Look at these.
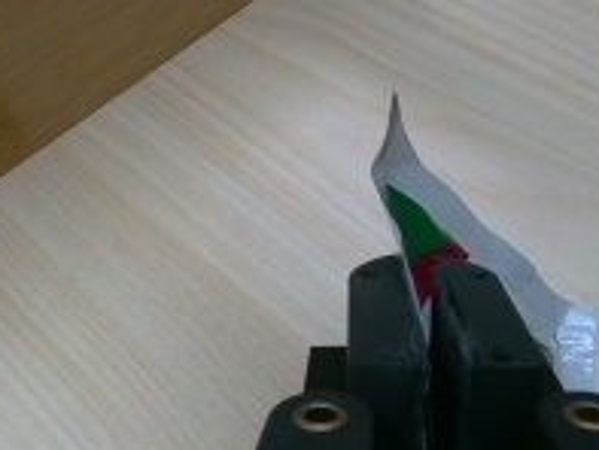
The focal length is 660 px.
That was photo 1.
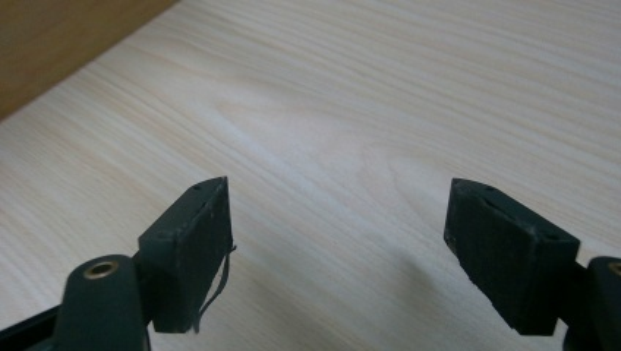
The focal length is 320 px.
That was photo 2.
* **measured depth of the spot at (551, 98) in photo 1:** 186 mm
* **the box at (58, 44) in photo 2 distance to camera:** 163 mm
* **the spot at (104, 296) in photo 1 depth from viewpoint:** 165 mm
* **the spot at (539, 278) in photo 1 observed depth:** 151 mm
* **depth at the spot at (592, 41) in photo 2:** 182 mm
